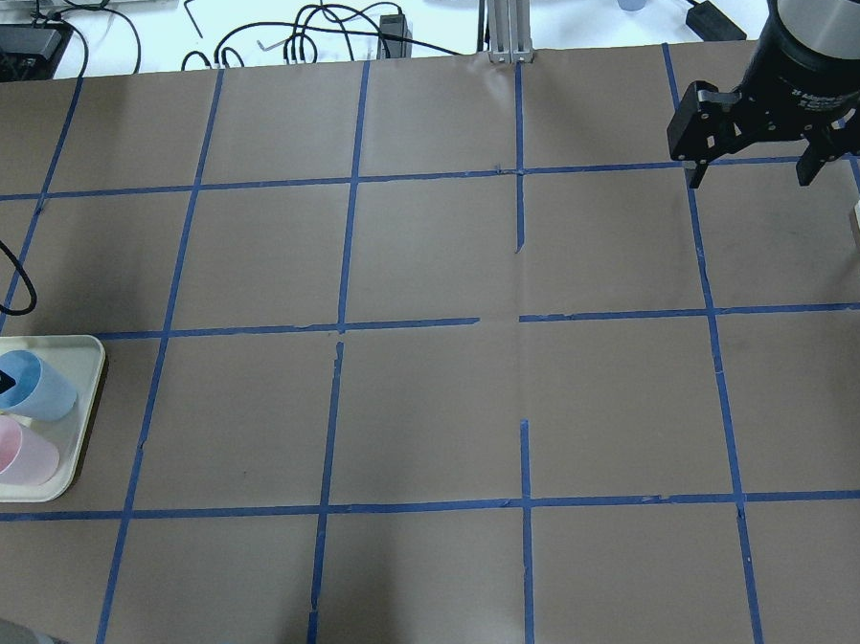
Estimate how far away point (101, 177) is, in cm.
102.7
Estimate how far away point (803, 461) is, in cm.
79.0
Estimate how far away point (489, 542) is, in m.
0.769
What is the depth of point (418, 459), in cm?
81.4
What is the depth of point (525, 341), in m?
0.869
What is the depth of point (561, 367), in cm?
85.4
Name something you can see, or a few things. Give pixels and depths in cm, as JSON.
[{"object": "black power adapter", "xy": [704, 18], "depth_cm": 117.0}, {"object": "black box on desk", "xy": [10, 52], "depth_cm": 122.1}, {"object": "black cable bundle", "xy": [305, 27], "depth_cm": 118.7}, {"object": "aluminium frame post", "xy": [509, 33], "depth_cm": 101.0}]
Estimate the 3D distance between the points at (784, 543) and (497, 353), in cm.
40.2
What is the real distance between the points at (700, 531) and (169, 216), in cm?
85.1
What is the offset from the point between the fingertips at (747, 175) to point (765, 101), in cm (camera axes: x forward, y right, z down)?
-12.1, -3.2, -2.0
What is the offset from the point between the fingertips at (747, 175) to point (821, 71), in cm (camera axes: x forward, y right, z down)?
-16.0, -1.3, -2.6
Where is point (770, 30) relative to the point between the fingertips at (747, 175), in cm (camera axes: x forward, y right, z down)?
-14.8, -3.9, -5.6
